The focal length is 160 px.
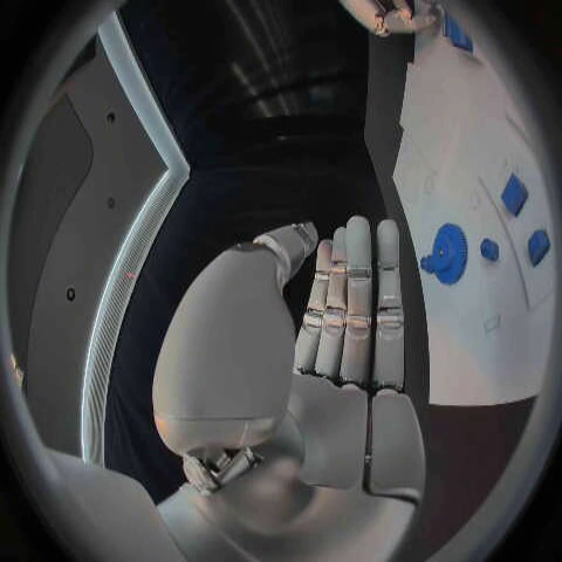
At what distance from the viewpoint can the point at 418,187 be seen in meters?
0.20

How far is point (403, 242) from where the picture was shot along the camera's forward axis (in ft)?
1.02

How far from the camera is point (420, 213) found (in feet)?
0.68

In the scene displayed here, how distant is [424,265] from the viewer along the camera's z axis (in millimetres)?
181
